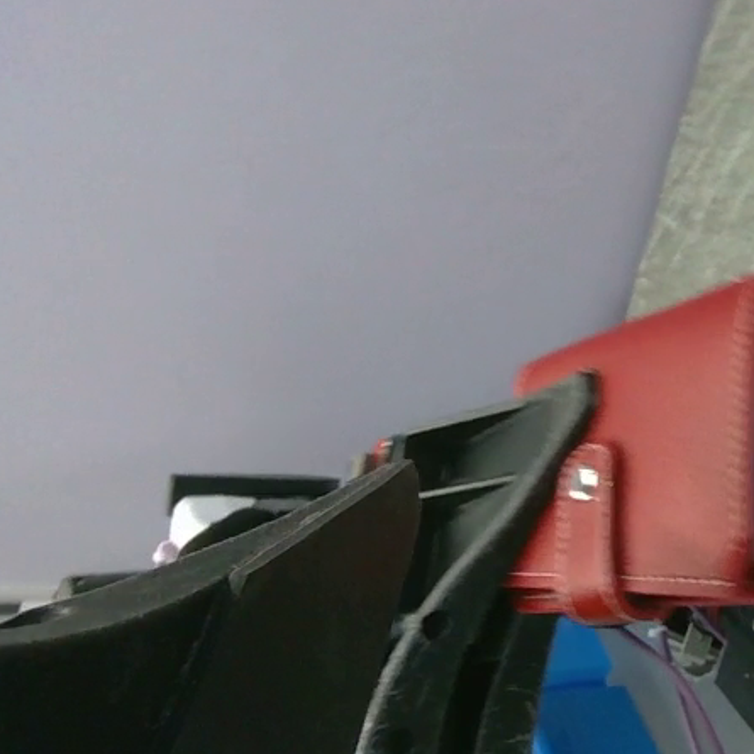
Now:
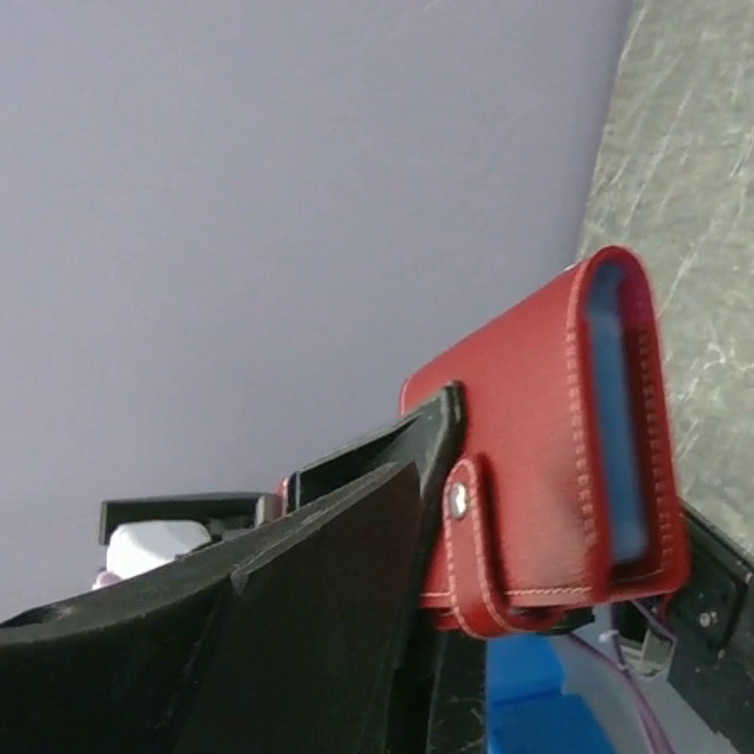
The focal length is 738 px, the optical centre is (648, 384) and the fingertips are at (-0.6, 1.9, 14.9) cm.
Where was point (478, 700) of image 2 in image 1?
[534, 693]
